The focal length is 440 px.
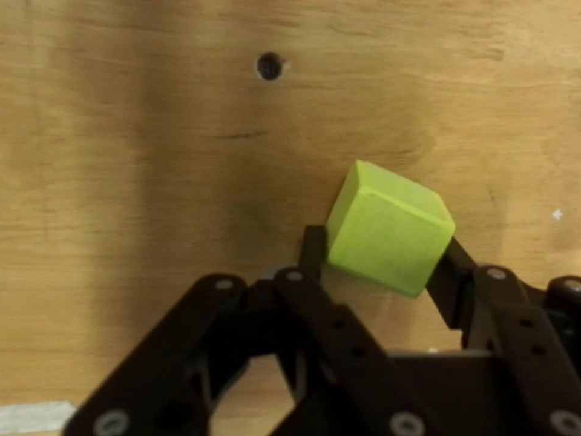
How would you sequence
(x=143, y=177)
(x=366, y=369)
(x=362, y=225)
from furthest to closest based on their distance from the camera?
(x=143, y=177) → (x=362, y=225) → (x=366, y=369)

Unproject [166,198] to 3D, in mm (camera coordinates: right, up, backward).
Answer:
(-50, 8, -180)

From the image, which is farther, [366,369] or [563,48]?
[563,48]

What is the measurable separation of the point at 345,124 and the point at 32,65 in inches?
4.67

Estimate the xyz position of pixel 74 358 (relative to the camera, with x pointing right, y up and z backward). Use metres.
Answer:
(-0.093, -0.060, -0.193)

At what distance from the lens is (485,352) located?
99mm

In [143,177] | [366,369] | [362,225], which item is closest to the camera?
[366,369]

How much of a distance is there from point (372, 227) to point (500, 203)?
3.12 inches

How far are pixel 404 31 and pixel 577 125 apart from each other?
0.088 metres

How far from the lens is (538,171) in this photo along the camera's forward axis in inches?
7.55

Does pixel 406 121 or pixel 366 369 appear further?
pixel 406 121

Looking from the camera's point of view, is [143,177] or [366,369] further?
[143,177]

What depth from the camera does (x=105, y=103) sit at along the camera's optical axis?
172 millimetres

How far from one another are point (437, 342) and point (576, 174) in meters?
0.097

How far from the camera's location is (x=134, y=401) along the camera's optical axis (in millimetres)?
81

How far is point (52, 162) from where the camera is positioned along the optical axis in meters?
0.176

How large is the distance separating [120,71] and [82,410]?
0.426ft

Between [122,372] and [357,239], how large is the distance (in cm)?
8.6

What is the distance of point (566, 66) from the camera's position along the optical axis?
0.185 metres

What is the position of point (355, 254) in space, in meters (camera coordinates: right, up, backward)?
(0.022, -0.012, -0.150)

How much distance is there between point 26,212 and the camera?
18.0cm

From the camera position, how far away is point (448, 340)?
0.203m

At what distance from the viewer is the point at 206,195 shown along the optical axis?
0.595 feet
